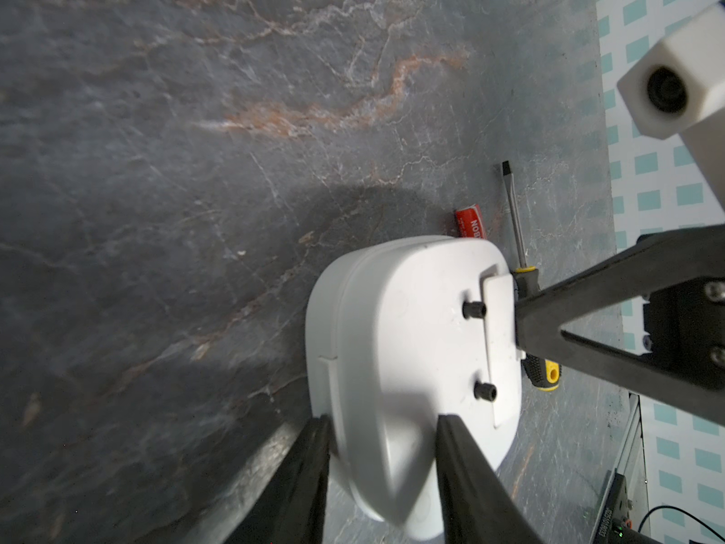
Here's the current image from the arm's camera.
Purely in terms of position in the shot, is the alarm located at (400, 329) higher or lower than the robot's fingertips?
In the shot, the alarm located at (400, 329) appears higher than the robot's fingertips.
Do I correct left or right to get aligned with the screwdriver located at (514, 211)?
For the screwdriver located at (514, 211), it's right.
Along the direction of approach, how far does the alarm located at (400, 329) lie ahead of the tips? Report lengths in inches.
0.4 in from the fingertips.
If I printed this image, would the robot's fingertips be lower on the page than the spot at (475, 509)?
No.
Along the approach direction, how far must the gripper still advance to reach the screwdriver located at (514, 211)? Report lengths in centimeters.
15.4 cm.
